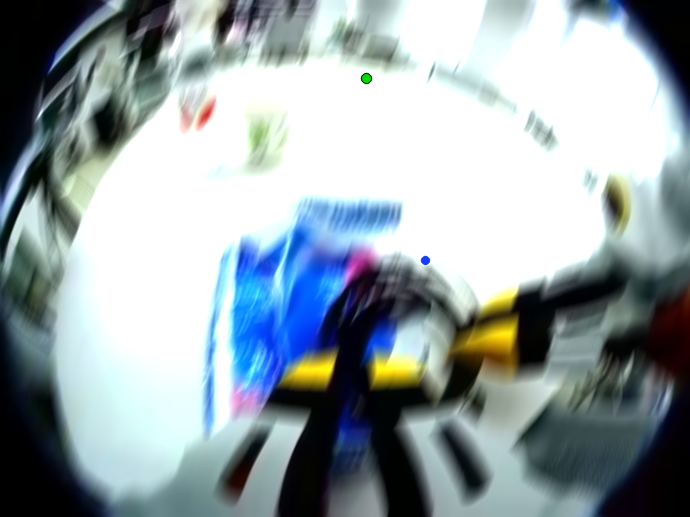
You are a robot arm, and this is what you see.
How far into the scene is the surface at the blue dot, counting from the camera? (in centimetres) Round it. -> The surface at the blue dot sits about 20 cm away.
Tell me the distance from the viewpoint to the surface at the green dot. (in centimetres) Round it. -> Its depth is about 61 cm.
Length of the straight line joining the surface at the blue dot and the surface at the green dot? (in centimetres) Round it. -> Roughly 74 cm in a straight line.
